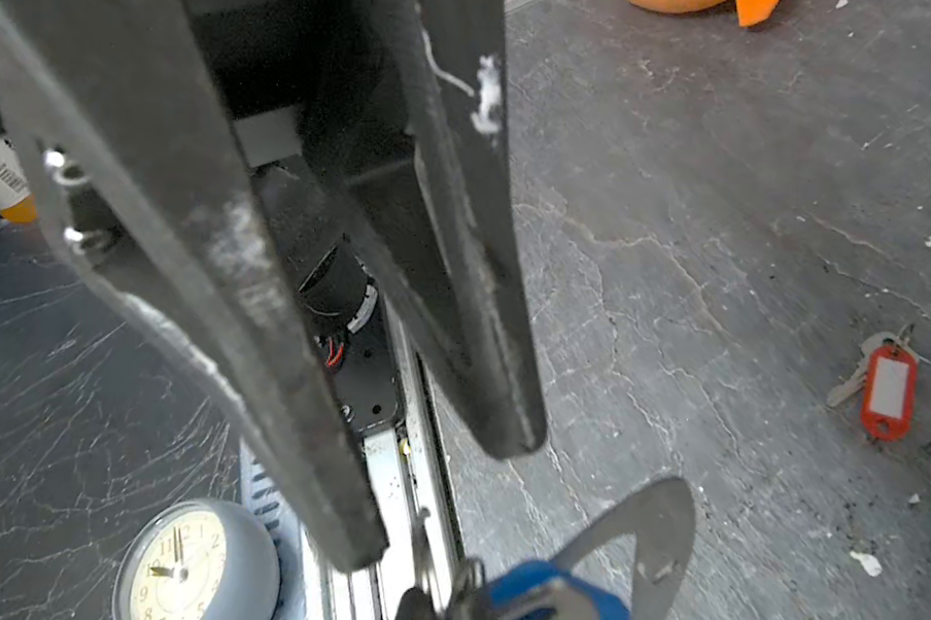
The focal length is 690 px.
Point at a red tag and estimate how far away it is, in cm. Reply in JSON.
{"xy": [895, 368], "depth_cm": 36.9}
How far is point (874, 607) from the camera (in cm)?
31.9
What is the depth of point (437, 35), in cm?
9.8
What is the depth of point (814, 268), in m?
0.418
